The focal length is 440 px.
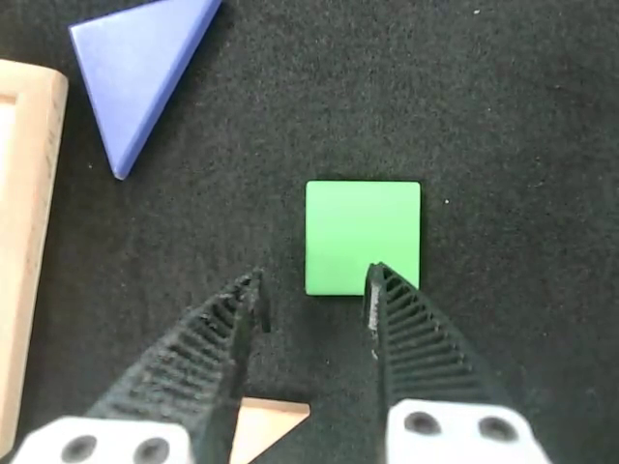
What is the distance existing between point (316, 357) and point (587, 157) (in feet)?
0.361

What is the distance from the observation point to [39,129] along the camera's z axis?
135 mm

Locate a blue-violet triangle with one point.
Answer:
(140,63)

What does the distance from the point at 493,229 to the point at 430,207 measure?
22 mm

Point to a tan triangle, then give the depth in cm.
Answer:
(266, 420), 13.9 cm

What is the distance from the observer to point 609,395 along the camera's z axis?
0.144 metres

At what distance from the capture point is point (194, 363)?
3.52 inches

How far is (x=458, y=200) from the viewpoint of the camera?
0.144m

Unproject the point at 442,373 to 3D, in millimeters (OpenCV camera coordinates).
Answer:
(27, 29, 86)

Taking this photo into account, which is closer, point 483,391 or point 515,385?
point 483,391

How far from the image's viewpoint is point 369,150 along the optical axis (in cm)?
14.4

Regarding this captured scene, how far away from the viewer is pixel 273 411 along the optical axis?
0.456ft

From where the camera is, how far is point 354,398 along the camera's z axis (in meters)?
0.144

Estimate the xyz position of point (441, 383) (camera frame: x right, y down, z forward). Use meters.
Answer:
(0.026, 0.030, 0.084)

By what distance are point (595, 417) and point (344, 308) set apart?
0.089m

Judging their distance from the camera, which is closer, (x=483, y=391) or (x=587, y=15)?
(x=483, y=391)

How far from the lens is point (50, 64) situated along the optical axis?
14.3cm

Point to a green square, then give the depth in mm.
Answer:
(363, 232), 136 mm

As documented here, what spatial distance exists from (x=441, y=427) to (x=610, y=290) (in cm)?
10.6

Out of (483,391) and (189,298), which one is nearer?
(483,391)
